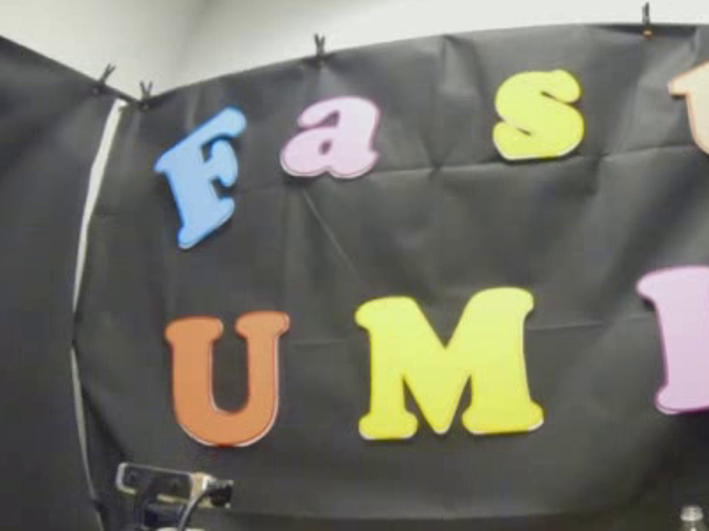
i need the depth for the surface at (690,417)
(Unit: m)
0.843m
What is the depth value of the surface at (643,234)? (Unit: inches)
39.4in
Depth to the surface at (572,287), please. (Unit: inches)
40.6in
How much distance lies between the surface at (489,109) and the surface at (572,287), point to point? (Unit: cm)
53.1cm
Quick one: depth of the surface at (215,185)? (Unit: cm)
141.4cm
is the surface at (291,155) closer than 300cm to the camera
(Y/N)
Y
